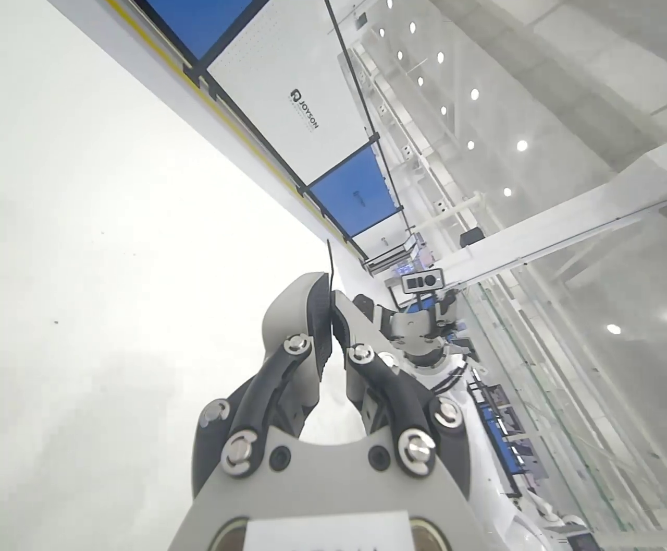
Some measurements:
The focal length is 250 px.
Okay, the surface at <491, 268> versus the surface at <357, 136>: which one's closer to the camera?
The surface at <357, 136>.

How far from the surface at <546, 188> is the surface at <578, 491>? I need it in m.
Around 5.09 m.

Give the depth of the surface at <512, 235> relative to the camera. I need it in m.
Around 3.14 m.

